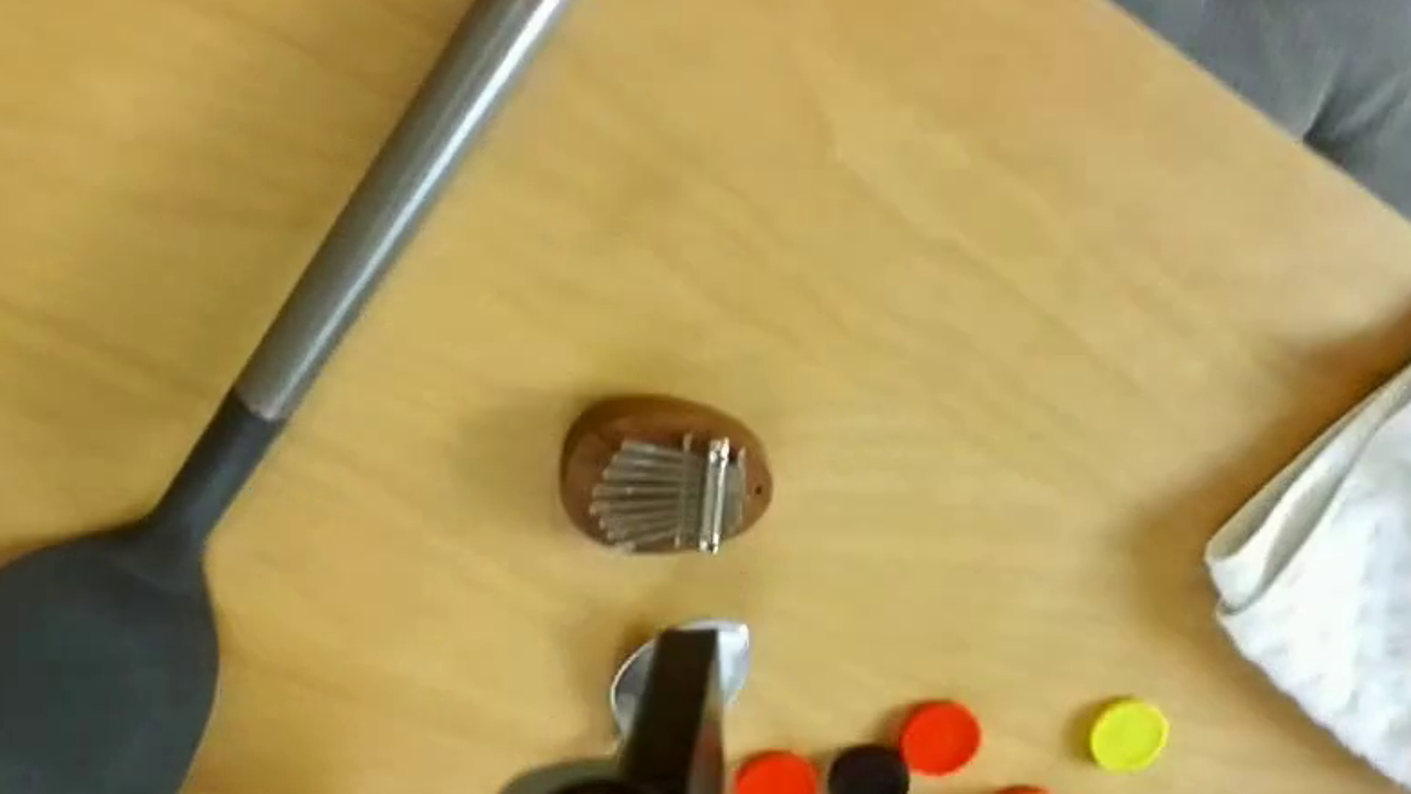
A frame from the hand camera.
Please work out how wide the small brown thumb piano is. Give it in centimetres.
My estimate is 6.9cm.

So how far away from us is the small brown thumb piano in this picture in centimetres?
That's 42.9cm.

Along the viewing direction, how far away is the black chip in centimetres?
Approximately 50.8cm.

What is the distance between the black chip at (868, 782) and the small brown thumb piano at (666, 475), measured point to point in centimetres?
They're about 15.6cm apart.

